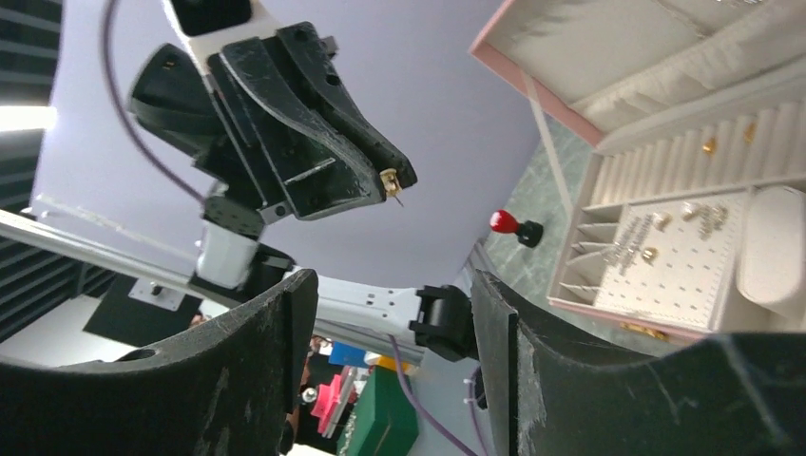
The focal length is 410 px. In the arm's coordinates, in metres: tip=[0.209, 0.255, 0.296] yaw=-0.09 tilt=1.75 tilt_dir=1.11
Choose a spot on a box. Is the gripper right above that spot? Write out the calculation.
Box: pixel (670, 76)
Spot straight below the gripper: (781, 438)
Offset right in the picture ≈ 0.133 m (measured in the arm's xy plane; from this camera angle, the point appears left of the landing spot)
Offset up in the picture ≈ 0.205 m
Picture right, in the arm's axes = (cos(yaw), sin(yaw)) = (cos(-0.09), sin(-0.09)) = (0.996, -0.090)
Picture up, in the arm's axes = (-sin(yaw), cos(yaw)) = (0.090, 0.996)
Move = offset right × picture right + offset up × picture up = 0.133 × (0.996, -0.090) + 0.205 × (0.090, 0.996) = (0.151, 0.192) m
Target = tip + move = (0.209, 0.255) + (0.151, 0.192) = (0.360, 0.447) m
Length of the move = √(0.151² + 0.192²) = 0.244 m
Lined up (within 0.02 m)? 0.244 ≥ 0.02, so no
